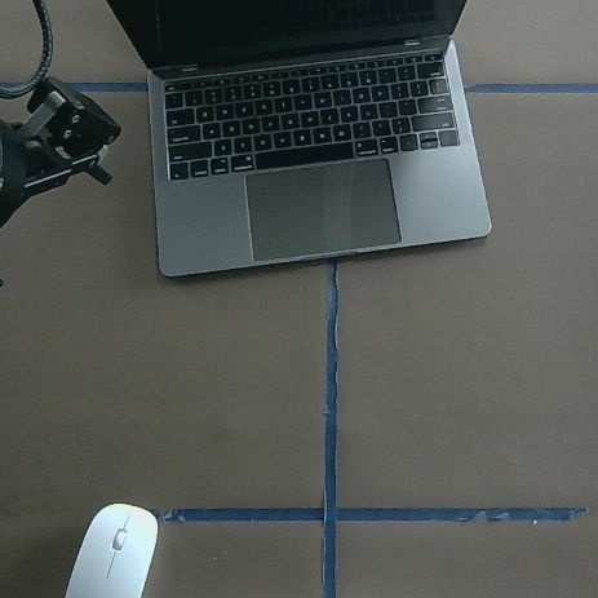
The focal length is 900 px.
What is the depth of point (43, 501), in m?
0.76
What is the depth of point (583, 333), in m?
0.82
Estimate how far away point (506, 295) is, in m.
0.82
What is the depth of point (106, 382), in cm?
79.3
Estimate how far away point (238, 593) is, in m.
0.74
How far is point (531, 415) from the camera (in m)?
0.79
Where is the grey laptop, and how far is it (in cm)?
(230, 57), 89.5 cm
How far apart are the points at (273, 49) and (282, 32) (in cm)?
1.9
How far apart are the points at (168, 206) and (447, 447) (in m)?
0.34
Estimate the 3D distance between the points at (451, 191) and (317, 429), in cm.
25.0
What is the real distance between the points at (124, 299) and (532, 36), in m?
0.48
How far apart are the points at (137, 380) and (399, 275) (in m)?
0.25
